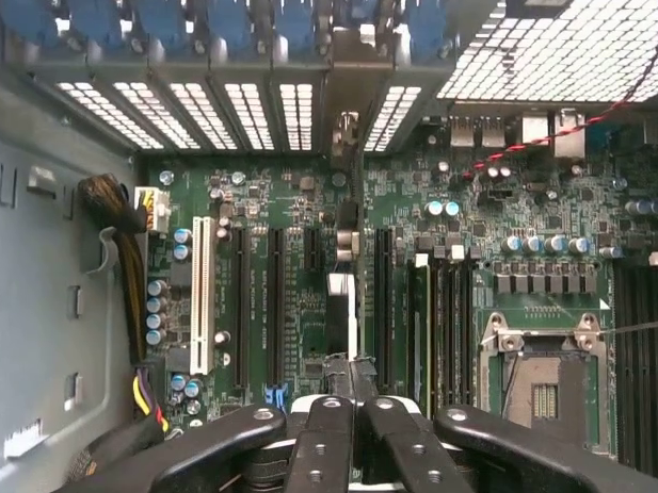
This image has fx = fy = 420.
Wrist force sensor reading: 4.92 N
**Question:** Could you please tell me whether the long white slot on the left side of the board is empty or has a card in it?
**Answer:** It is empty.

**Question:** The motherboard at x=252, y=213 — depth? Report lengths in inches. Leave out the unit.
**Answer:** 9.6

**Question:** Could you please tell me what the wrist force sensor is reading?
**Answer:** 4.92 N

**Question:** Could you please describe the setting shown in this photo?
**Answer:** It is the inside of an opened metal computer case, with a green circuit board in view.

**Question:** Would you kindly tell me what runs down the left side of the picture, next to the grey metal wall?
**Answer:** It is a bundle of dark cables, with some yellow and red wires showing near its lower end.

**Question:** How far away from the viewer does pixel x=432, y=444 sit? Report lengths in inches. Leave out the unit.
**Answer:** 3.5

